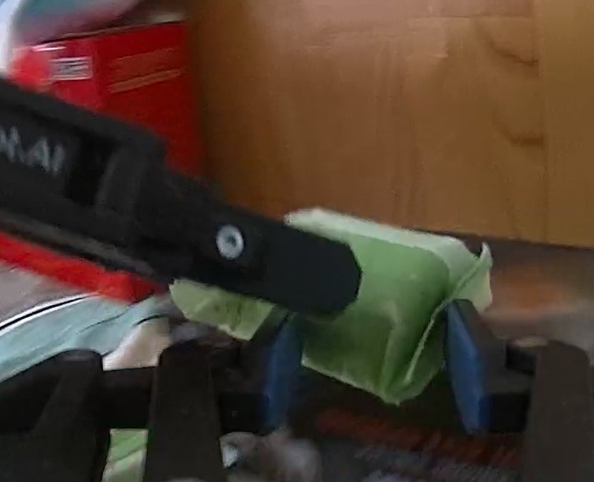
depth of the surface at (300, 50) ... 42.1 centimeters
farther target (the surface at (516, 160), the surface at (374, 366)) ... The surface at (516, 160)
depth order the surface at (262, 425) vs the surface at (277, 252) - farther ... The surface at (277, 252)
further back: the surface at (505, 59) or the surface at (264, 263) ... The surface at (505, 59)
